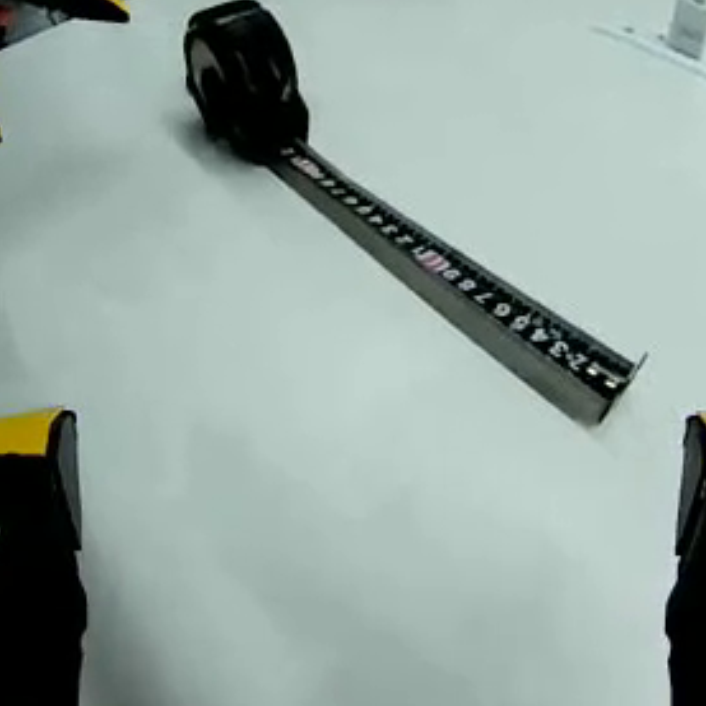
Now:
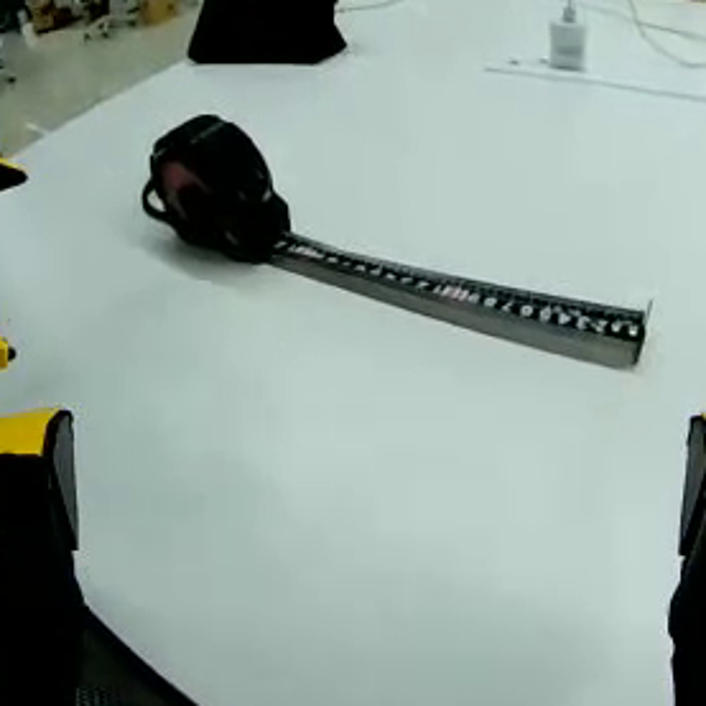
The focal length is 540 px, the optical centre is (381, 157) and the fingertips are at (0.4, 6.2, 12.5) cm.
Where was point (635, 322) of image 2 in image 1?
[618, 373]
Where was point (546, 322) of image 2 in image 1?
[518, 332]
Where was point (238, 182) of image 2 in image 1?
[253, 74]
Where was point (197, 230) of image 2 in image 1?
[213, 115]
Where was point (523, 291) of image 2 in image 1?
[509, 287]
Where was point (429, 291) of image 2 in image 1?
[409, 249]
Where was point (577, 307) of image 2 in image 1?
[561, 328]
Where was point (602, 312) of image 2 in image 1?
[587, 345]
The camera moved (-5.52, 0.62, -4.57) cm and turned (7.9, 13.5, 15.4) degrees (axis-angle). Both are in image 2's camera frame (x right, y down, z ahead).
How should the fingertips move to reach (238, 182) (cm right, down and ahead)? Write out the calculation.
Match in image 1: (253, 74)
Lens distortion: small
With the camera's turn undone = (253, 74) rotated by (-7.9, -13.5, -15.4) degrees = (101, 202)
Disparity in x = 101 - 238 = -137 px
Pixels from centre = 101 - 381 = -280 px
Depth = (focal length × move right - pixels from centre × move ahead) / disparity = (540 × (-5.52) - (-280) × (-4.57)) / (-137) = (-2980.8 - 1279.6) / (-137) = -4260.4 / (-137) = 31.1 cm
Right of the camera ≈ -8.4 cm
Down from the camera ≈ 1.5 cm
Offset = (right, down, depth) - fingertips = (-8.4, 1.5, 31.1) - (0.4, 6.2, 12.5) = (-8.8, -4.7, 18.6) cm
Between the fingers? no
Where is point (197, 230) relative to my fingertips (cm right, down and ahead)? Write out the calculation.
Match in image 1: (213, 115)
Lens distortion: small
With the camera's turn undone = (213, 115) rotated by (-7.9, -13.5, -15.4) degrees = (64, 259)
Disparity in x = 64 - 197 = -133 px
Pixels from centre = 64 - 381 = -317 px
Depth = (focal length × move right - pixels from centre × move ahead) / disparity = (540 × (-5.52) - (-317) × (-4.57)) / (-133) = (-2980.8 - 1448.69) / (-133) = -4429.49 / (-133) = 33.3 cm
Right of the camera ≈ -11.9 cm
Down from the camera ≈ 4.7 cm
Offset = (right, down, depth) - fingertips = (-11.9, 4.7, 33.3) - (0.4, 6.2, 12.5) = (-12.3, -1.5, 20.8) cm
Between the fingers? no
